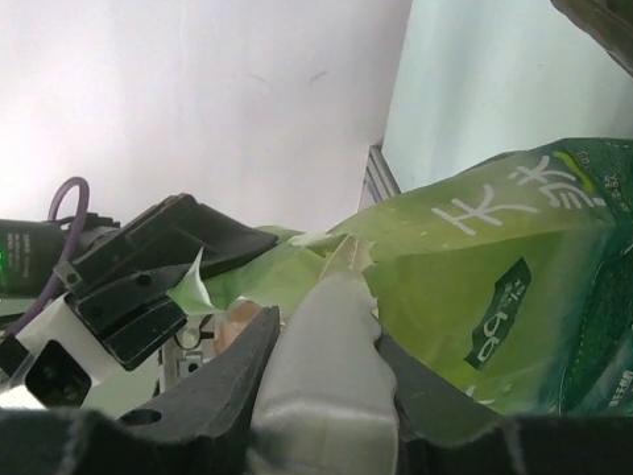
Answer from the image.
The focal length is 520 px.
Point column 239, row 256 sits 11.8 in from the camera.
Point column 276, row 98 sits 34.5 in from the camera.
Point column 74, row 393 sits 12.0 in from the camera.
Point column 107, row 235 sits 13.1 in from the camera.
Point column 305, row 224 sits 41.4 in from the camera.
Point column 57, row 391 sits 11.8 in from the camera.
